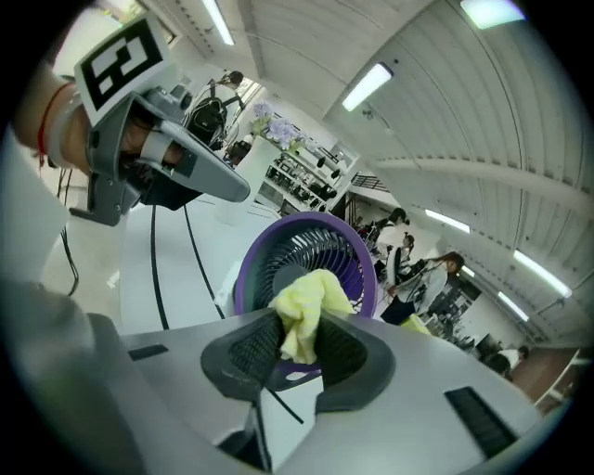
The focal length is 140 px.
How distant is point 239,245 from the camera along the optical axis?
0.33 meters

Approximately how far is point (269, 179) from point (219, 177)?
11.349ft

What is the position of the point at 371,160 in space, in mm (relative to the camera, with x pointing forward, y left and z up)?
(3310, -1982, 2161)

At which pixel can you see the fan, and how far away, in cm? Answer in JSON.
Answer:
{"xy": [311, 250], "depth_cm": 16.0}

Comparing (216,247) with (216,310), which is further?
(216,247)

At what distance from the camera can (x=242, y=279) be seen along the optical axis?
0.16 m

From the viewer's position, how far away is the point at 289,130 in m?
0.27

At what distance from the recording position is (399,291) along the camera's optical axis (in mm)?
1248

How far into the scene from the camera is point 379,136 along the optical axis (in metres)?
2.35

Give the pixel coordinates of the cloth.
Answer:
[303, 312]

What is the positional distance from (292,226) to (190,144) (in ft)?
0.41

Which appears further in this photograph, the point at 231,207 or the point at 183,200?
the point at 231,207

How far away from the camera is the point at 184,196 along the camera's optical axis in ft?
0.40

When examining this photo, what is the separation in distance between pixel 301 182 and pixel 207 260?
3.28 metres

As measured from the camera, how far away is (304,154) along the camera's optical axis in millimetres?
3118

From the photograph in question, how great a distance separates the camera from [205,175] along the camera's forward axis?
0.10m

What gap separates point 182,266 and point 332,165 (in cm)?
341.2

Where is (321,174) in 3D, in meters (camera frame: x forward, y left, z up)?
(3.164, -0.529, 1.527)

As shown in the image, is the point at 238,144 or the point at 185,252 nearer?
the point at 185,252
